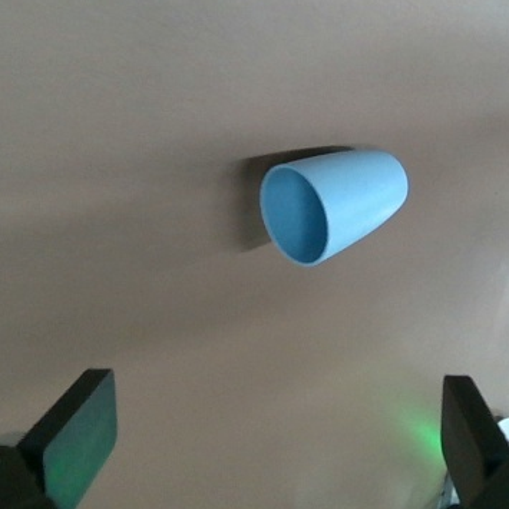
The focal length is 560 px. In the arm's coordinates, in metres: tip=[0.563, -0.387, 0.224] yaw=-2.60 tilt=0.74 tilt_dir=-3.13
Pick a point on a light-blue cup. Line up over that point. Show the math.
Light-blue cup: pixel (324, 202)
Spot straight below the gripper: (53, 175)
Gap right in the picture: about 0.155 m
Gap up in the picture: about -0.043 m
Picture right, in the arm's axes = (cos(yaw), sin(yaw)) = (cos(-2.60), sin(-2.60)) = (-0.857, -0.516)
Picture up, in the arm's axes = (-sin(yaw), cos(yaw)) = (0.516, -0.857)
Move = gap right * picture right + gap up * picture up = 0.155 * (-0.857, -0.516) + (-0.043) * (0.516, -0.857) = (-0.155, -0.043) m
Target = tip + move = (0.563, -0.387) + (-0.155, -0.043) = (0.408, -0.430) m
Length of the move = sqrt((-0.155)^2 + (-0.043)^2) = 0.161 m
Lined up before moving (within 0.02 m)? 0.161 >= 0.02, so no
